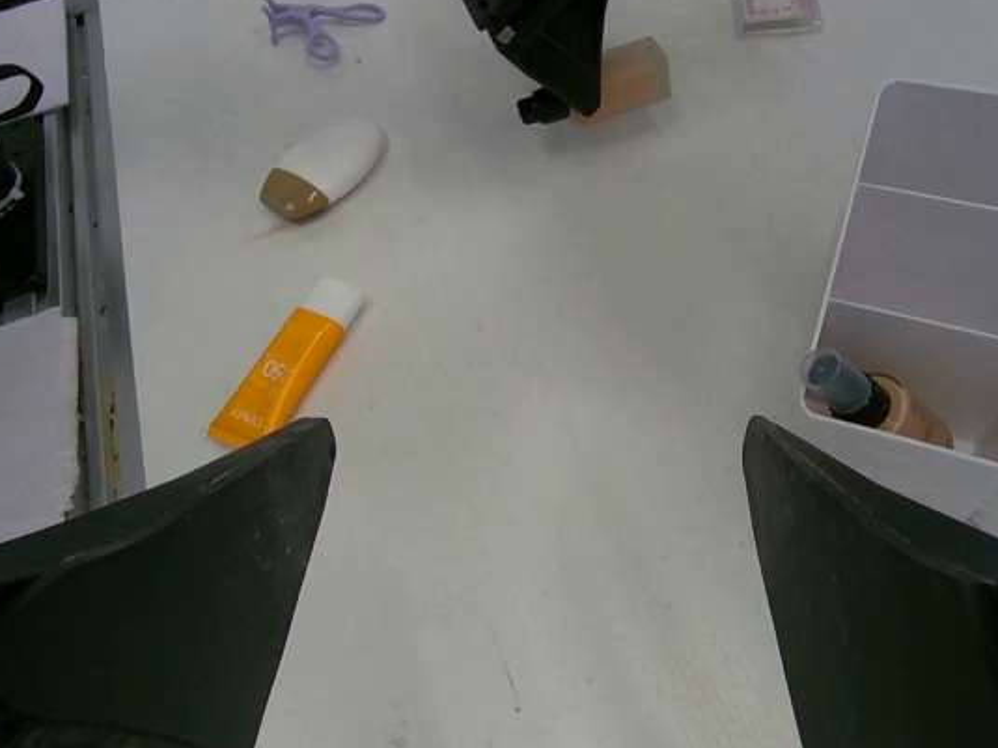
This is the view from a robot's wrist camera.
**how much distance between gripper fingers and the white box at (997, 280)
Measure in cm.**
about 28.4 cm

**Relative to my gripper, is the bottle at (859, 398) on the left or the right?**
right

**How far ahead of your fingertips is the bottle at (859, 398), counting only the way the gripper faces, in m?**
about 0.103 m

